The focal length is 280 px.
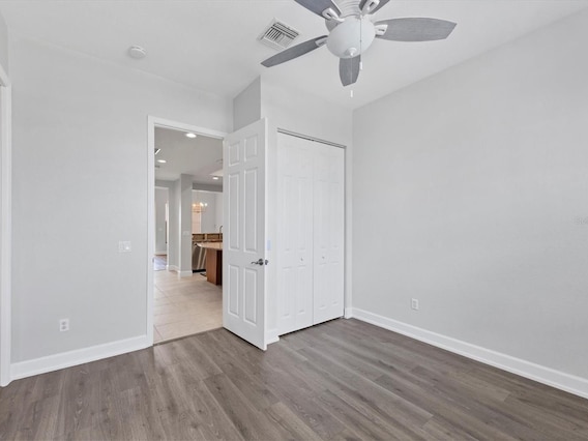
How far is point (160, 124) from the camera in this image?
3.00 m

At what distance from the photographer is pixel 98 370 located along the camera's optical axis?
2393 mm

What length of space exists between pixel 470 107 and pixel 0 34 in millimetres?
4126

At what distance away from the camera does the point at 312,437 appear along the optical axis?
1716 millimetres

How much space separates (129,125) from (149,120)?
0.21 m

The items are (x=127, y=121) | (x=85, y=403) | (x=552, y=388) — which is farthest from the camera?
(x=127, y=121)

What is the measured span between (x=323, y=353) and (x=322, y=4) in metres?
2.87

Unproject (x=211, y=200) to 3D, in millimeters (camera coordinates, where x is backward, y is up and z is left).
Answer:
(-12016, 894, 3643)

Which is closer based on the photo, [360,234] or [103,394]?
[103,394]

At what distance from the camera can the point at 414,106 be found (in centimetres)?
331

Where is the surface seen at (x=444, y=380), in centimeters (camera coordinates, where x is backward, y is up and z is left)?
(-240, -135, -126)

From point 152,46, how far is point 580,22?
354 cm

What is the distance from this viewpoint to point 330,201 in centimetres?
378

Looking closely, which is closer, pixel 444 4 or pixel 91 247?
pixel 444 4

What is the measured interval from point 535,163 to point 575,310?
122 centimetres

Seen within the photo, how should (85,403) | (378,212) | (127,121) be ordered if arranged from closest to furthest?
(85,403) < (127,121) < (378,212)

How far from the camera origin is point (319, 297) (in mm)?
3653

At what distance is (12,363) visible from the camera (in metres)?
2.20

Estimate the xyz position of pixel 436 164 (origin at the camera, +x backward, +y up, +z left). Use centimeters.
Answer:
(-313, 62, -155)

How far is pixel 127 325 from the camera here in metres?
2.77

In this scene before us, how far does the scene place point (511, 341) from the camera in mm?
2584

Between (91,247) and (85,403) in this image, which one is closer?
(85,403)

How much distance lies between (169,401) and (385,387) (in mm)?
1678
